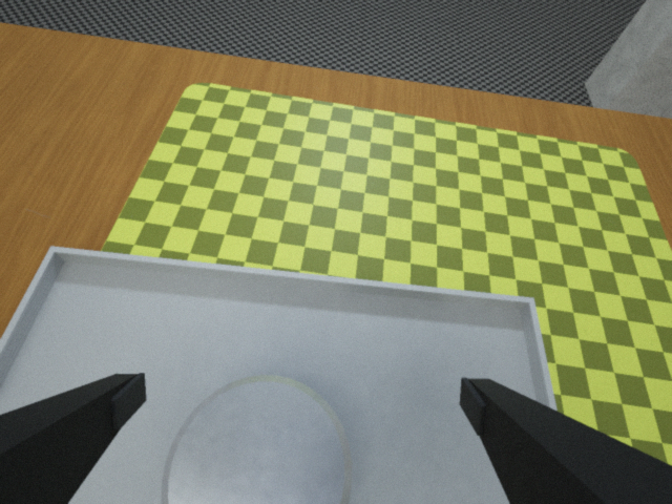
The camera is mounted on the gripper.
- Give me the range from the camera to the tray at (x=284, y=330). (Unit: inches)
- About 9.4 inches.
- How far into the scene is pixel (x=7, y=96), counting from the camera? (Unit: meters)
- About 0.323 meters.
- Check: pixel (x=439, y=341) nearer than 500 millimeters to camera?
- Yes.
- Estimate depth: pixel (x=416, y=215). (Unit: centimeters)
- About 29.6 centimeters.
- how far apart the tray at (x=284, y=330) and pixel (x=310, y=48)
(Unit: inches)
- About 78.5 inches.
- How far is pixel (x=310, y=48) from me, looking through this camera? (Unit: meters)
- About 1.912 meters.
